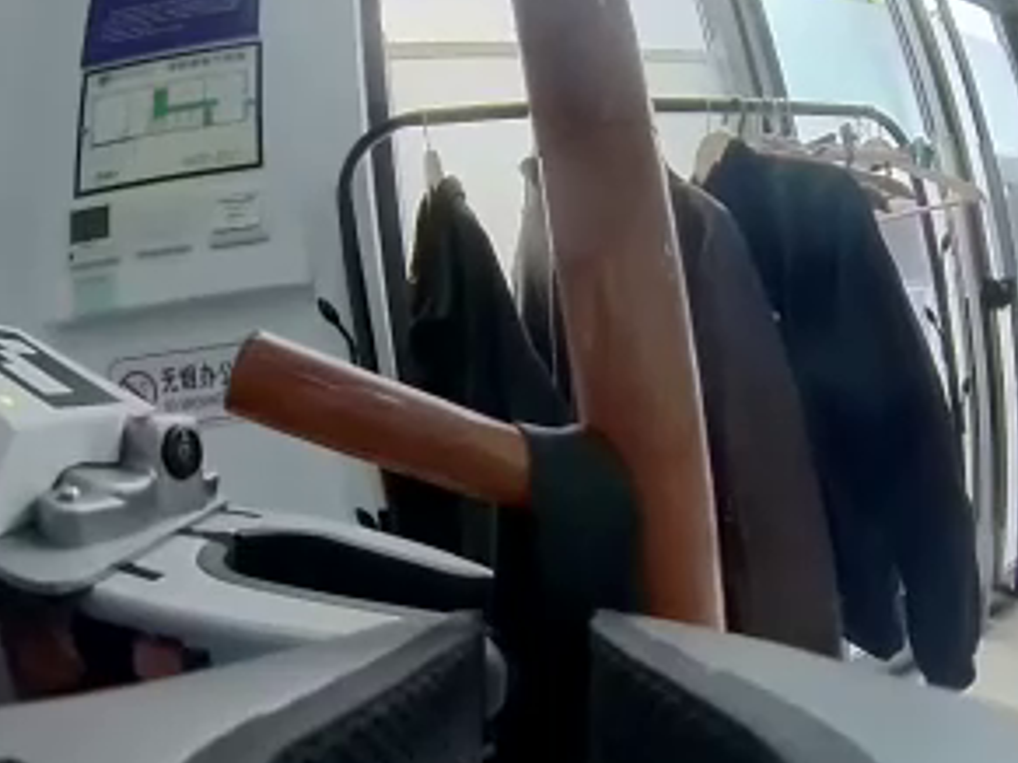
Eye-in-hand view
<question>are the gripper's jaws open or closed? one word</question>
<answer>open</answer>
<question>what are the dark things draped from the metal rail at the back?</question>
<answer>jackets or coats on hangers</answer>
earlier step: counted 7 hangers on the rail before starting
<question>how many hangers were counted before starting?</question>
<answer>7 hangers were counted before starting.</answer>
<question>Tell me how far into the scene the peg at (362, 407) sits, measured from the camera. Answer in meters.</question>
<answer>Close to 0.101 meters.</answer>
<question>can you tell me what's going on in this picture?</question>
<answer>a gripper is in front of a brown post with a short branch sticking out, with dark clothes on a rack and a wall with signs behind it.</answer>
